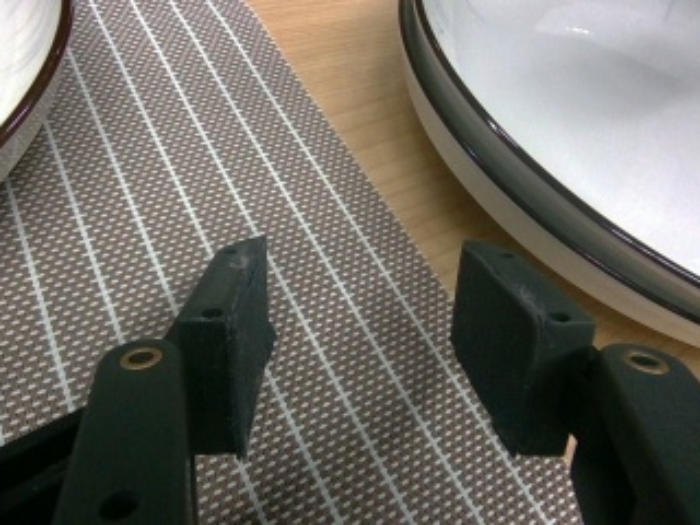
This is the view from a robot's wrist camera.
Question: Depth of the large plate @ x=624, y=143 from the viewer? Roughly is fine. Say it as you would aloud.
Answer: Sixteen centimetres.

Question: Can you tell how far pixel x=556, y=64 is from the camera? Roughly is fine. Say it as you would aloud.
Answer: Seventeen centimetres.

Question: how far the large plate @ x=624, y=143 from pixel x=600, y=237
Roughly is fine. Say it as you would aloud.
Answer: Nine centimetres.

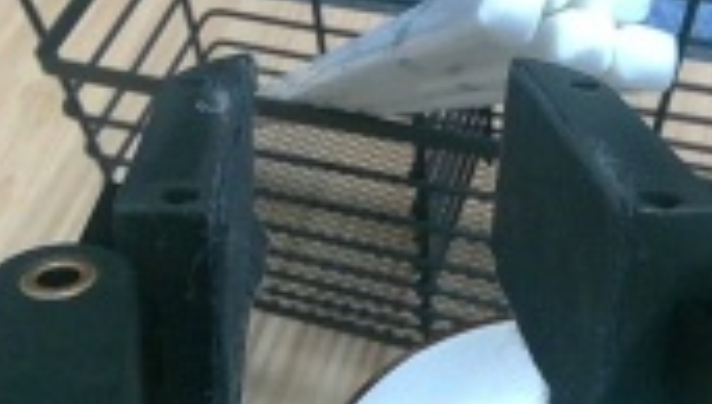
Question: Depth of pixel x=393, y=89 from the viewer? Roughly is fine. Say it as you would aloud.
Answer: Sixteen centimetres.

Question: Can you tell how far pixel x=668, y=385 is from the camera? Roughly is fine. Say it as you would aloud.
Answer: Eight centimetres.

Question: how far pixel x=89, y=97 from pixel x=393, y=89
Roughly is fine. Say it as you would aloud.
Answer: Twenty-six centimetres.

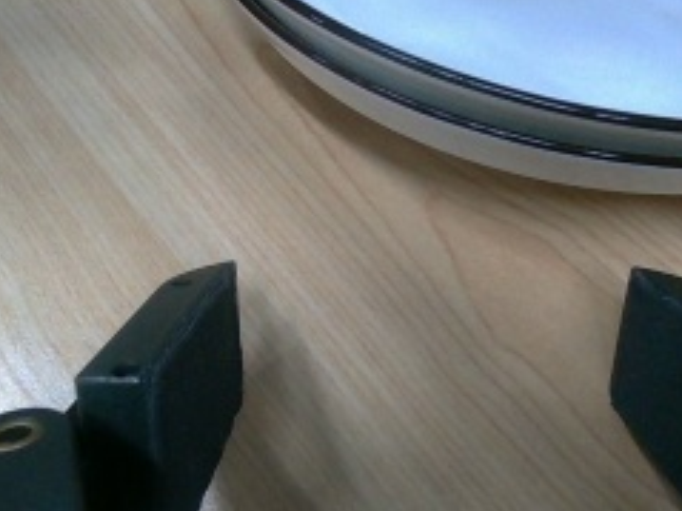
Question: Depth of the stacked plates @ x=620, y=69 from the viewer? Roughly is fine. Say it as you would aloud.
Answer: Thirteen centimetres.

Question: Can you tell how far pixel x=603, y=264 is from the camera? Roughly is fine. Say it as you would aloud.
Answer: Twelve centimetres.

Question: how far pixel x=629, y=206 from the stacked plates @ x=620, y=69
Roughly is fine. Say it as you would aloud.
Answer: Three centimetres.

